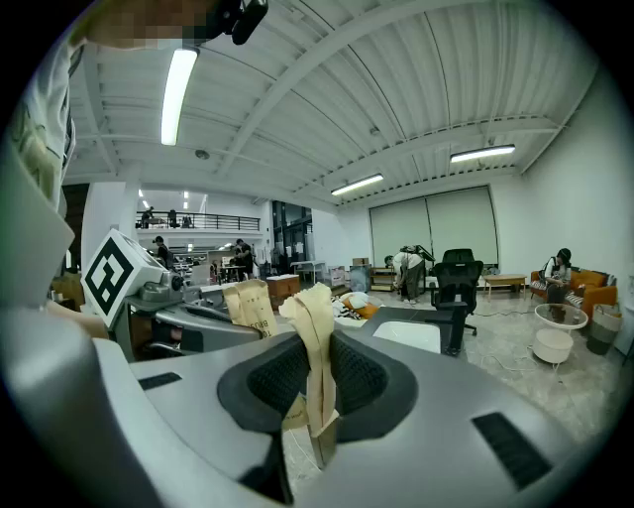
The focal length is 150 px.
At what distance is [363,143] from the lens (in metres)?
2.211

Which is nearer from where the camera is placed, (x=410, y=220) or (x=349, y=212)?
(x=410, y=220)

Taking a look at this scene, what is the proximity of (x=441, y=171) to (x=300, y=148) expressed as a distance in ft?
11.874

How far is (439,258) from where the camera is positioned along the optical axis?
11.830 feet

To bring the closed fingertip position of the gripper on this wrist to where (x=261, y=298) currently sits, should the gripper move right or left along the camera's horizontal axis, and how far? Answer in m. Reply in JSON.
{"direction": "left", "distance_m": 0.052}

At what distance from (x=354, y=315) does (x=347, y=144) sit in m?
2.875

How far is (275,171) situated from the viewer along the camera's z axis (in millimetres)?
2928

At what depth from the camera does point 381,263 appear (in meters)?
4.878

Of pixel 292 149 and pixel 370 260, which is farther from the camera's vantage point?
pixel 370 260

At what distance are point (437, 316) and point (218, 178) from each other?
12.754 feet

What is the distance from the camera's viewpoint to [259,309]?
0.140 metres

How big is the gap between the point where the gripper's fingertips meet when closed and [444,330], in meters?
0.809

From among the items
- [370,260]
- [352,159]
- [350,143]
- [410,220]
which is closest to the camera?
[350,143]

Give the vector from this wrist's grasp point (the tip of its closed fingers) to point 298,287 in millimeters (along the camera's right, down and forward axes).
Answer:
(-527, 693, 3573)

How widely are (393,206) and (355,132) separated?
315.8cm

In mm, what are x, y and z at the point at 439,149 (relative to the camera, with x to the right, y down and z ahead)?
(2399, -2174, 2142)

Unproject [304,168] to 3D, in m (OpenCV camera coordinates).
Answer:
(-0.335, -1.940, 2.969)

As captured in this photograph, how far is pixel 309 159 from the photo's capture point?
2669 mm

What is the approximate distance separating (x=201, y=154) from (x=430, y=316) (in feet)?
9.605

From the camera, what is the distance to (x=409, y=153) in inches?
83.70

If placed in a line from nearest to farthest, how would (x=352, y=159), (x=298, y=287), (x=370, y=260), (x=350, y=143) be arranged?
(x=350, y=143) → (x=352, y=159) → (x=298, y=287) → (x=370, y=260)

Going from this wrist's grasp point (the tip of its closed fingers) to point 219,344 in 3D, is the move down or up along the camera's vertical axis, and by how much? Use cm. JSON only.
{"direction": "down", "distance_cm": 2.2}

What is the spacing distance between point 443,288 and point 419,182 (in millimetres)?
3755

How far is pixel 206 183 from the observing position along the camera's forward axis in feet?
7.911

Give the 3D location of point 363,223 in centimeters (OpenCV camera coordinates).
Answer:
(149.3, -116.7, 502.1)

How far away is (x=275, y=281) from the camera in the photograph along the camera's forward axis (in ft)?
10.852

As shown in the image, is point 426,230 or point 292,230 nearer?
point 426,230
